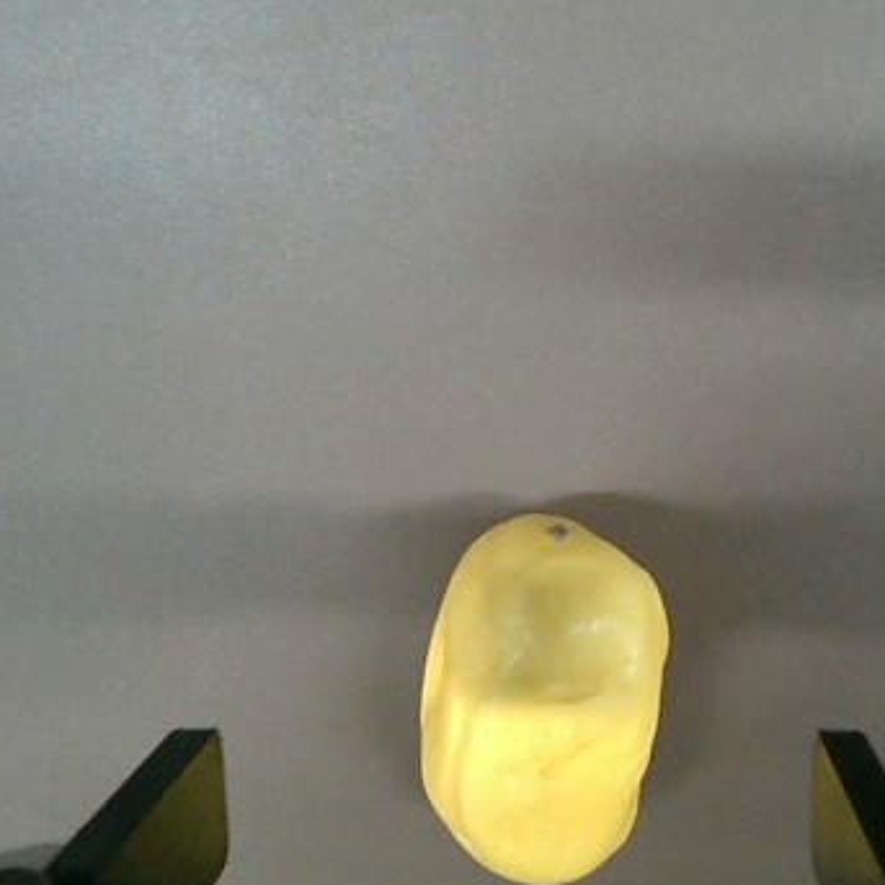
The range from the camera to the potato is 21.5 centimetres.
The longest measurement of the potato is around 8.3 centimetres.
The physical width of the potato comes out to 5.6 centimetres.
